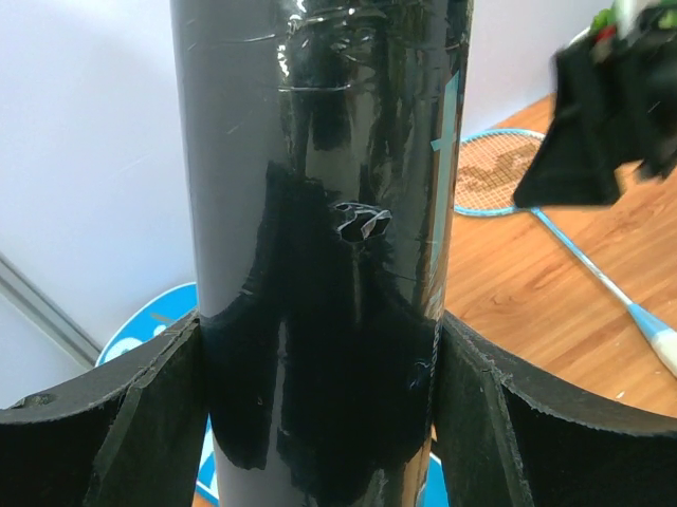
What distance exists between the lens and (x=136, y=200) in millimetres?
686

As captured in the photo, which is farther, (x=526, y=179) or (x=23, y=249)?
(x=23, y=249)

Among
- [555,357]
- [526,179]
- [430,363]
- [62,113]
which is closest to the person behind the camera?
[430,363]

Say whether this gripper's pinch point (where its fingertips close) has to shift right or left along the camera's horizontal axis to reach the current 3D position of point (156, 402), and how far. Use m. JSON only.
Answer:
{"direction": "left", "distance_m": 0.029}

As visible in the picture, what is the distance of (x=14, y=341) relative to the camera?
614 mm

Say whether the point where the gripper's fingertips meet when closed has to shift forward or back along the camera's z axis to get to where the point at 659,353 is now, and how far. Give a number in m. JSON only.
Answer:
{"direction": "forward", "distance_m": 0.244}

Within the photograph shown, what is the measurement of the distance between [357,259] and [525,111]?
832 mm

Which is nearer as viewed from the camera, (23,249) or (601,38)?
(601,38)

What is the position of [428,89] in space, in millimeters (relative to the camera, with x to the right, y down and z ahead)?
(17, -31, 87)

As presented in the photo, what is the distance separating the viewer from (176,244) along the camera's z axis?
2.424 feet

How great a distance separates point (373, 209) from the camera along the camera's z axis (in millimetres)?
89

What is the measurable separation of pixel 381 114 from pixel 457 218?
59.7 cm

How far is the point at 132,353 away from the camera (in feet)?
0.318

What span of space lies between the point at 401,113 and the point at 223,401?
0.260ft

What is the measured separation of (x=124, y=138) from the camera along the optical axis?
2.109ft

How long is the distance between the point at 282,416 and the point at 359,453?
0.020m

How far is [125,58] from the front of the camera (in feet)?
1.968

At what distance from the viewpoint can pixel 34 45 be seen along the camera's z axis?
559mm

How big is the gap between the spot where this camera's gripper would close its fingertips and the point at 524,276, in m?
0.440

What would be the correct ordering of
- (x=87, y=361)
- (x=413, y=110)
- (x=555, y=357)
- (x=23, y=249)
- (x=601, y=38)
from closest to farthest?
(x=413, y=110) → (x=601, y=38) → (x=555, y=357) → (x=23, y=249) → (x=87, y=361)

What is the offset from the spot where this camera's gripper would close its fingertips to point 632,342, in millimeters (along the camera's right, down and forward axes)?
(275, 63, 273)

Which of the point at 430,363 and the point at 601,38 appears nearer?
the point at 430,363

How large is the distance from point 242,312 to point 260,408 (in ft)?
0.078

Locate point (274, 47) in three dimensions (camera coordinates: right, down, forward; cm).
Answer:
(-1.1, -3.6, 8.0)

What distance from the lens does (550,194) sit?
320 millimetres

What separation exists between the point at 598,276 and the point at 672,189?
0.167m

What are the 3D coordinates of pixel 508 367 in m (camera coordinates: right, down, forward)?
(0.035, 0.024, 0.095)
